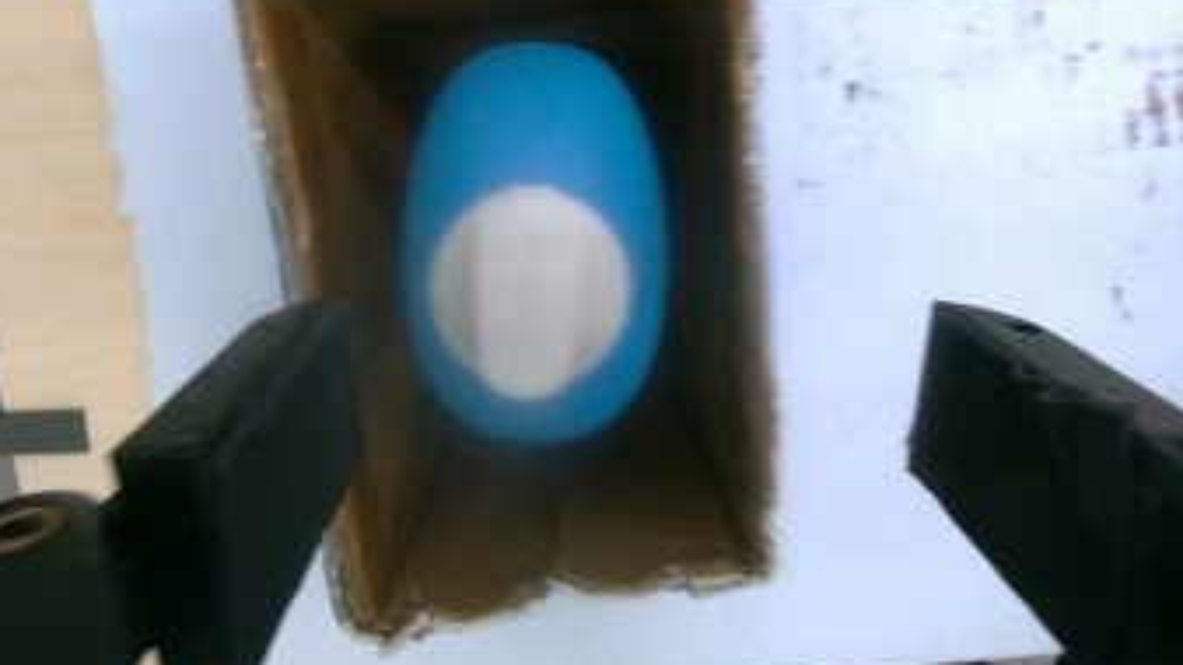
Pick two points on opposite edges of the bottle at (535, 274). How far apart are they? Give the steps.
True size ≈ 8.5 cm
Endpoints: (535, 43), (535, 439)
Size in pixels = 439 − 43 = 396 px
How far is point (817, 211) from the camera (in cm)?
31.4
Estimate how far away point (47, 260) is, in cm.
33.8
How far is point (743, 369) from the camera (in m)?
0.17
